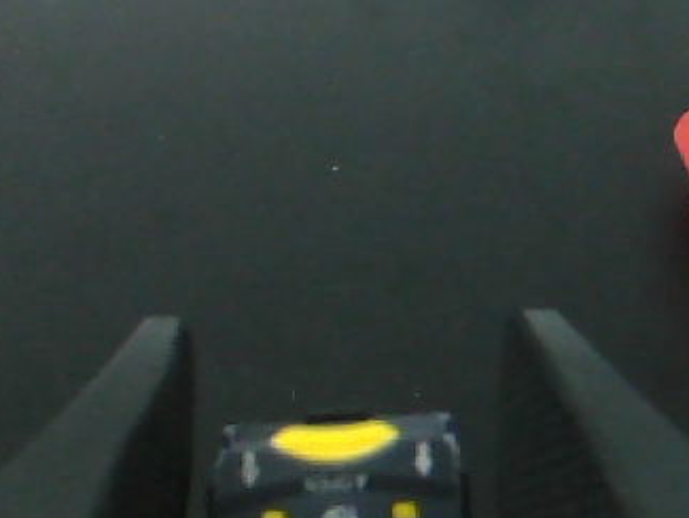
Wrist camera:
Let me check the distance from point (533, 1) to point (22, 179). (in millimetres) Tell me briefly.
Measured in 3D, the distance from point (533, 1) to point (22, 179) is 377mm.

depth check: point (465, 327) beyond point (533, 1)? Yes or no?
No.

What is the distance between the camera and point (22, 179) (millimetres)? Use a full sentence.
Seen from the camera, point (22, 179) lies at a depth of 643mm.

distance from point (34, 15) to point (5, 272) (millimetres)? Tell me briefly.
Straight-line distance, point (34, 15) to point (5, 272): 309mm.

Which is farther out, point (263, 113) or point (34, 15)? Use a full sentence.
Comparing point (263, 113) with point (34, 15), the object at greater depth is point (34, 15).

What is the depth value of point (5, 272) (millimetres)? Tell me briefly.
The image puts point (5, 272) at a depth of 578mm.

How far into the scene is point (380, 136), counting from the camera (millimetres)? Tell me briefly.
Point (380, 136) is at a depth of 638mm.

